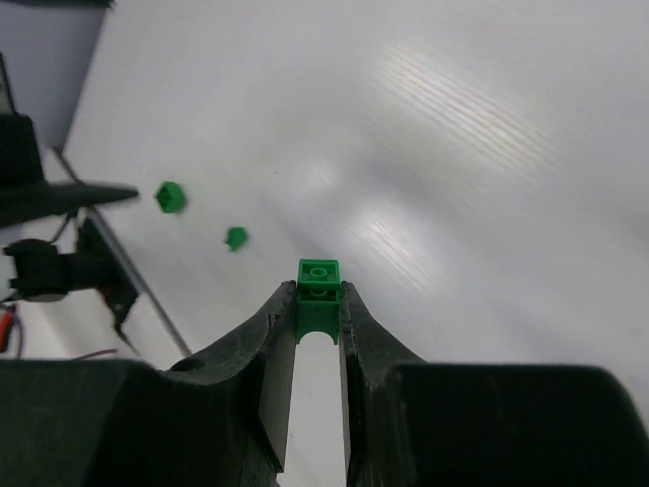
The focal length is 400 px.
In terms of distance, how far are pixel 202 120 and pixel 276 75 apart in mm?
133

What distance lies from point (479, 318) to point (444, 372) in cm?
33.0

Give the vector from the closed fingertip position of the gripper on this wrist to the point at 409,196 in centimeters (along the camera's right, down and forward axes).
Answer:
(7.6, -6.0, 22.0)

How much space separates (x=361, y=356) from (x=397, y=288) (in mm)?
306

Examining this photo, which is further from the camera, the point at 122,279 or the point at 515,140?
the point at 122,279

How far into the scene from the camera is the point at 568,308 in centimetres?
30.1

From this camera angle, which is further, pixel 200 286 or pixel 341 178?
pixel 200 286

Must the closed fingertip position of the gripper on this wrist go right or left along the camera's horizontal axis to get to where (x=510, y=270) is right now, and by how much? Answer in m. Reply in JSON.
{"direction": "right", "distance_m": 0.150}

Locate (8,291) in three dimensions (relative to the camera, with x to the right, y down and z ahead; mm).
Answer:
(-435, 67, 529)

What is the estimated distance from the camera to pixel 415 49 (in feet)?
1.176

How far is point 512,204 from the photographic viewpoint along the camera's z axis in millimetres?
320

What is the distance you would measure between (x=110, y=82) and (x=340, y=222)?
503 mm

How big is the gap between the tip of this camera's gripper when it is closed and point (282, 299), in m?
0.031

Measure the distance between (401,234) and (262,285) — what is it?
19.0cm

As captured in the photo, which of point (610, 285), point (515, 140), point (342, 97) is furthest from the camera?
point (342, 97)

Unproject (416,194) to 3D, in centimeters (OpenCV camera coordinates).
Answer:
(7.7, -4.3, 36.5)

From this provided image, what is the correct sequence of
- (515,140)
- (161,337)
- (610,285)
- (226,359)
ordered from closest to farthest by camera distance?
1. (226,359)
2. (610,285)
3. (515,140)
4. (161,337)

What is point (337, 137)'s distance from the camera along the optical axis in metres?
0.409

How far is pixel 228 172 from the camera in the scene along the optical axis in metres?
0.500

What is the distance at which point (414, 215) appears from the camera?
36.7cm

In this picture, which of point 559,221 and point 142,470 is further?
point 559,221

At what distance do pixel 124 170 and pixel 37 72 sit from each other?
9.79 inches

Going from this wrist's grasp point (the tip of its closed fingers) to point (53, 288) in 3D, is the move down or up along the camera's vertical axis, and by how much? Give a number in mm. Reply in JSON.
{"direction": "down", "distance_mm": 50}

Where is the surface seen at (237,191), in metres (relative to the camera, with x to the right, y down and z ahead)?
(-0.117, -0.062, 0.492)

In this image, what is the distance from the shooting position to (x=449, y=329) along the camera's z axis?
35.4 centimetres

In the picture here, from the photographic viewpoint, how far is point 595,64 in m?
0.284

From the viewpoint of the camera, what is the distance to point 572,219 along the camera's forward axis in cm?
29.7
